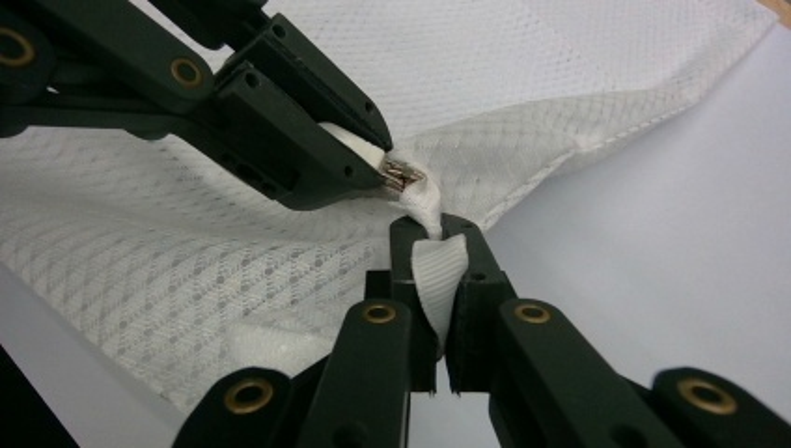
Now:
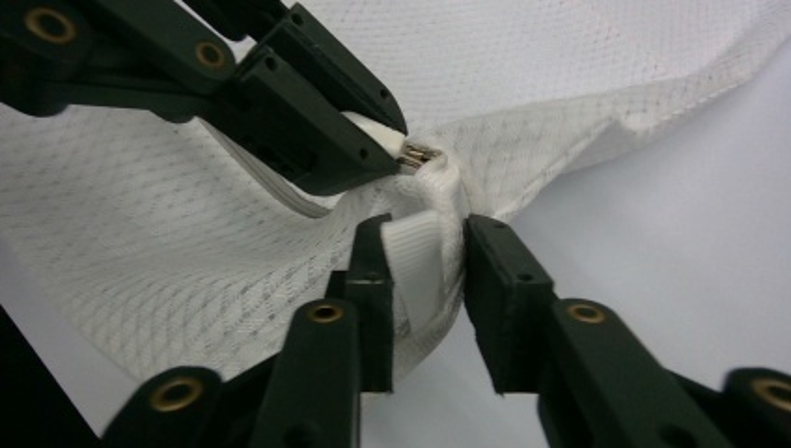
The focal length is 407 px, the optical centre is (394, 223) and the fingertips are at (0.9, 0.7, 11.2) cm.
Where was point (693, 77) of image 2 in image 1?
[648, 96]
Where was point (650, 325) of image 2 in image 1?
[618, 325]
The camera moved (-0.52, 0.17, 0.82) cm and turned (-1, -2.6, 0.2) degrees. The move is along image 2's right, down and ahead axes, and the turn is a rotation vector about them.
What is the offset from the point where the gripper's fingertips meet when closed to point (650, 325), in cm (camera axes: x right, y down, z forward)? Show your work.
Same point in image 1: (618, 325)
Lens distortion: small
Corrected for the turn = (618, 325) rotated by (1, 2.6, -0.2) degrees = (642, 319)
Shift in x = 642 - 650 = -8 px, too small to triangulate
Depth ≈ 17.3 cm
Right of the camera = (x - centre x) · depth / focal length = (650 - 394) · 17.3 / 407 = 10.9 cm
Down from the camera = (y - centre y) · depth / focal length = (325 - 223) · 17.3 / 407 = 4.3 cm
Offset = (right, down, depth) - fingertips = (10.9, 4.3, 17.3) - (0.9, 0.7, 11.2) = (10.0, 3.6, 6.1) cm
Between the fingers? no
